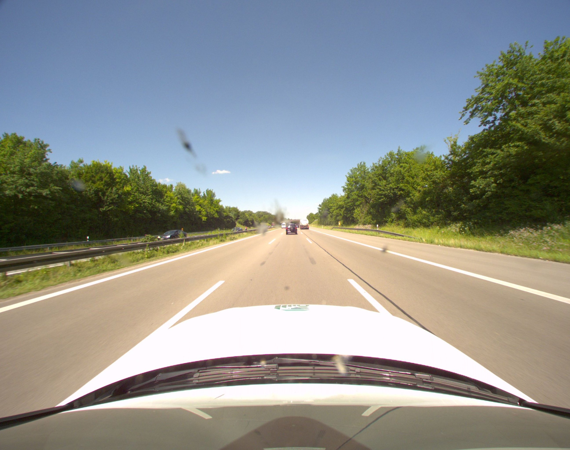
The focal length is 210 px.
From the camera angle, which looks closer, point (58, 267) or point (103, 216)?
point (58, 267)

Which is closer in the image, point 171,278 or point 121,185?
point 171,278

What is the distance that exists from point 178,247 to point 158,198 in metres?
40.8

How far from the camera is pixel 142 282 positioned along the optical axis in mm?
6013

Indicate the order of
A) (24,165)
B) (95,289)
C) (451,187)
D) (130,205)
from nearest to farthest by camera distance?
(95,289) → (451,187) → (24,165) → (130,205)

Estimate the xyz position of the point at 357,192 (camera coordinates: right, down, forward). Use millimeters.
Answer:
(15458, -6963, 48384)

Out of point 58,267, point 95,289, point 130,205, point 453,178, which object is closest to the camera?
point 95,289

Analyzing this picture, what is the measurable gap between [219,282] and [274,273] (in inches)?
67.3

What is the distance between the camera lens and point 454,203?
18.9 m

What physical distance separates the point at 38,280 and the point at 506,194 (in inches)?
914

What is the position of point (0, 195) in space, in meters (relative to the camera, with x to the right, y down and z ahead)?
(-29.06, -2.86, 21.46)

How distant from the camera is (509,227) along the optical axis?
522 inches

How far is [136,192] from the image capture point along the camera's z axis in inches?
1533

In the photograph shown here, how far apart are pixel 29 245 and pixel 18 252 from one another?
4435 millimetres

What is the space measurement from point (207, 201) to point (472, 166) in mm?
71726

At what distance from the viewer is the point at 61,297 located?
4890mm

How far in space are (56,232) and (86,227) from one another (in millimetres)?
4762

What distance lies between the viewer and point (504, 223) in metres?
14.0

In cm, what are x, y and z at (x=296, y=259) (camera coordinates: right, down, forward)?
(30, 155, 927)

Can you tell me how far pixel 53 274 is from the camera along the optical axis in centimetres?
631

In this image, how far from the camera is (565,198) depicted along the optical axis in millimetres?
11851

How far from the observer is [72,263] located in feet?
25.7

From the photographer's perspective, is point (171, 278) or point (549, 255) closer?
point (171, 278)
